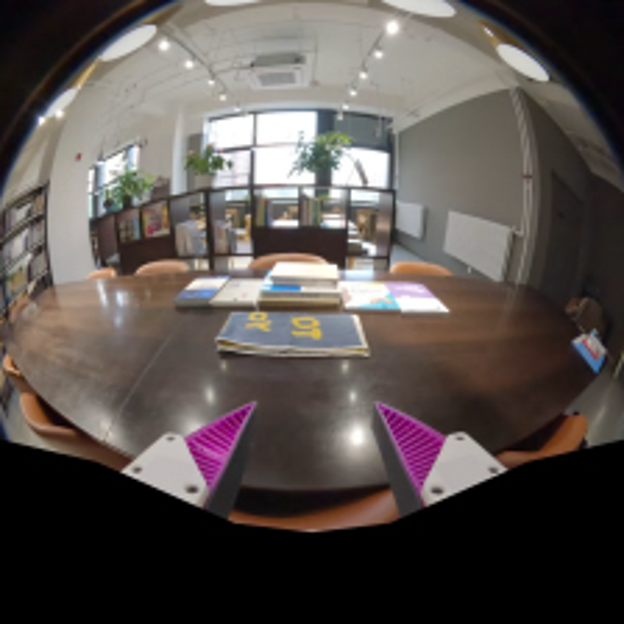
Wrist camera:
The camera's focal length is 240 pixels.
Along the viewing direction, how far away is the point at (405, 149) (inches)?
about 175.4 in
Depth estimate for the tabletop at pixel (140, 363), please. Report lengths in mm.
about 481 mm
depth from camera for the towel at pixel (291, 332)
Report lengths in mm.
about 605 mm
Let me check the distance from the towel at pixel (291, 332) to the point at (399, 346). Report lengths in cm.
about 27.7 cm
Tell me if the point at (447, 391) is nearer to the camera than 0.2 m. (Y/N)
N
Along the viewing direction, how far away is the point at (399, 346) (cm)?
about 58.7 cm
